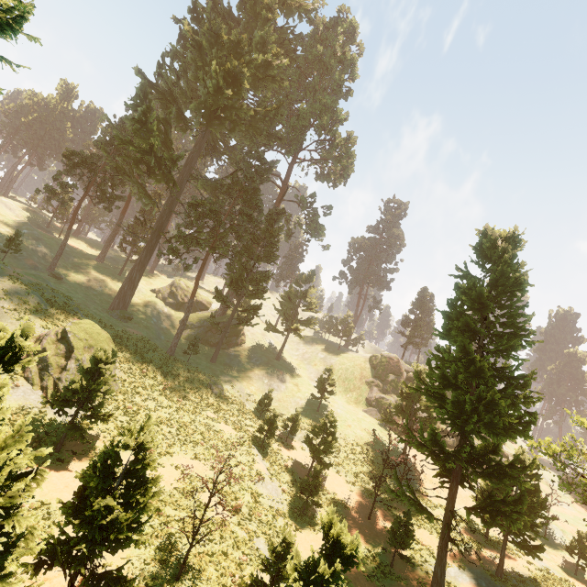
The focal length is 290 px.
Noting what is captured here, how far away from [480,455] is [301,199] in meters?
40.8

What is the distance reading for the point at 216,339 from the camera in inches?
1786

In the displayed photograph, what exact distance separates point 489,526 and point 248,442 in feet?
58.3

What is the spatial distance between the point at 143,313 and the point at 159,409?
22977 millimetres

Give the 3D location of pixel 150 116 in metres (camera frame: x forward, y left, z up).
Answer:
(30.89, 15.01, 18.68)

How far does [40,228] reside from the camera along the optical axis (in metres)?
51.4

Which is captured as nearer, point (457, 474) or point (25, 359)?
point (25, 359)

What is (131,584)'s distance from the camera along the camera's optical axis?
875 centimetres

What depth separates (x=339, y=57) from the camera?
45.6 metres

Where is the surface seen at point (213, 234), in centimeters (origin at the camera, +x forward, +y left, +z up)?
(4178, 1142, 842)

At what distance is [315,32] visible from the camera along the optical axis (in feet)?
152

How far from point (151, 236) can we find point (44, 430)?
27603 mm

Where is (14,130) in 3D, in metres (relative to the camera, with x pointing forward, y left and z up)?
(66.31, 63.10, 36.78)

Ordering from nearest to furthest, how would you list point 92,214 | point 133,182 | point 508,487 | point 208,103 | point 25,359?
1. point 25,359
2. point 508,487
3. point 208,103
4. point 133,182
5. point 92,214

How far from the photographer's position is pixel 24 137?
6794 centimetres

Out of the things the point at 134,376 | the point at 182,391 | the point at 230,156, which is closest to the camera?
the point at 134,376

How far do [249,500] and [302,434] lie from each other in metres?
14.7

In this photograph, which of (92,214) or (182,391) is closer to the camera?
(182,391)

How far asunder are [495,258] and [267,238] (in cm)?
2974

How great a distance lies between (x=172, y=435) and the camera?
888 inches

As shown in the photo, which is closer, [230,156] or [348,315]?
[230,156]

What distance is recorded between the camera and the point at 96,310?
3541 cm

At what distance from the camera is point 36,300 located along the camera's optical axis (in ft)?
83.1
